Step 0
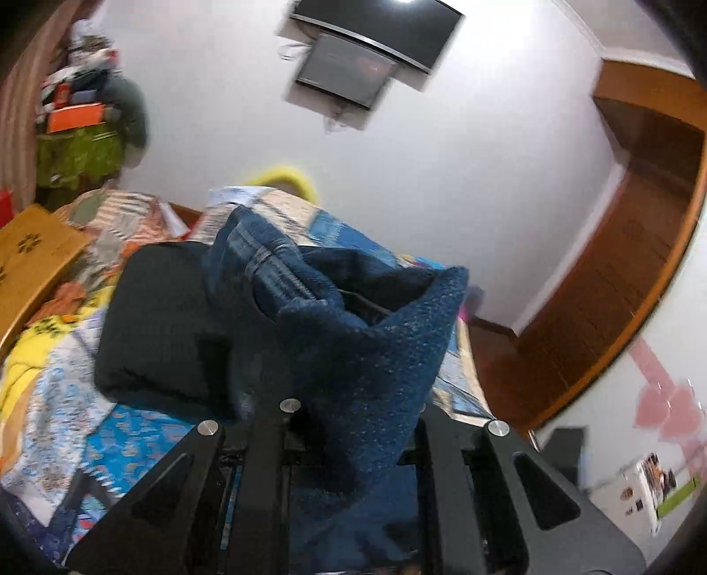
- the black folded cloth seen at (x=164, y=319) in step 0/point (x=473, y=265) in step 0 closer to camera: the black folded cloth seen at (x=164, y=319) in step 0
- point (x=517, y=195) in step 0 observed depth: 141 cm
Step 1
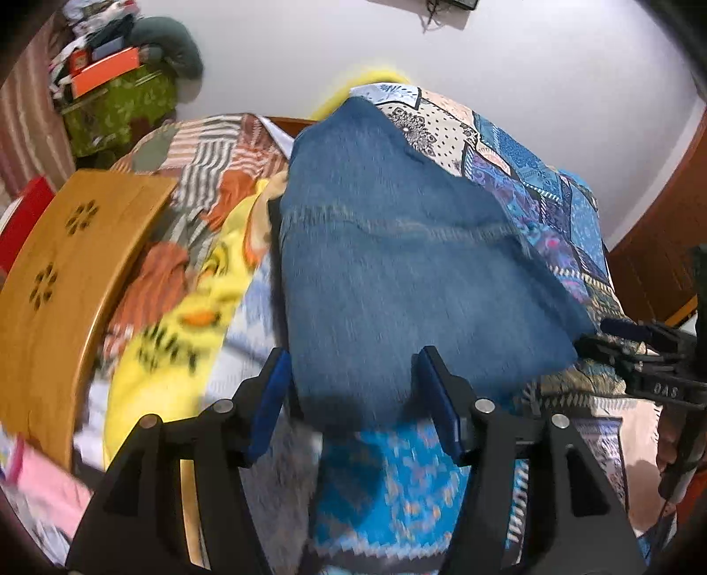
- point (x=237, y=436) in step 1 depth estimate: 7 cm
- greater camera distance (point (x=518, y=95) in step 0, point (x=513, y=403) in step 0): point (x=513, y=403) in step 0
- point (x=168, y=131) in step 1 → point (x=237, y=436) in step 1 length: 78 cm
